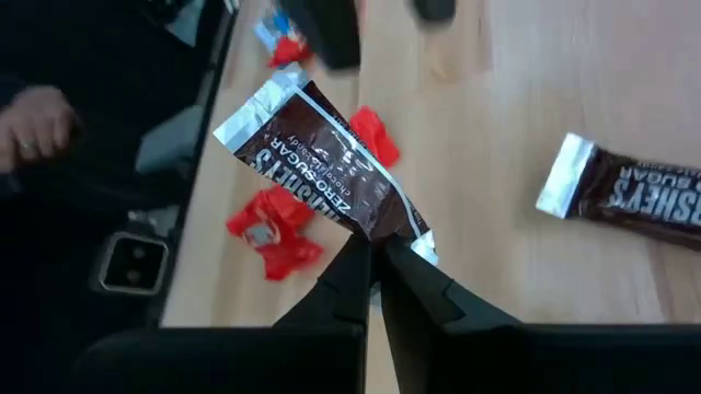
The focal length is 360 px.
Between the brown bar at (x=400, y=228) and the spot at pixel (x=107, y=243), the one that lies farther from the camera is the spot at pixel (x=107, y=243).
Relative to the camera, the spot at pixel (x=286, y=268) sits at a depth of 0.19 m.
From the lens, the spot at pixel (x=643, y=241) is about 0.12 m away.
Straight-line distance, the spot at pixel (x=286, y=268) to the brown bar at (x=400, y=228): 0.10 m.
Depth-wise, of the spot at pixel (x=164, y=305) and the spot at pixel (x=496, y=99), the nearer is the spot at pixel (x=496, y=99).
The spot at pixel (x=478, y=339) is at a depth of 0.05 m.
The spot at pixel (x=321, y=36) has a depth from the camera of 0.09 m.
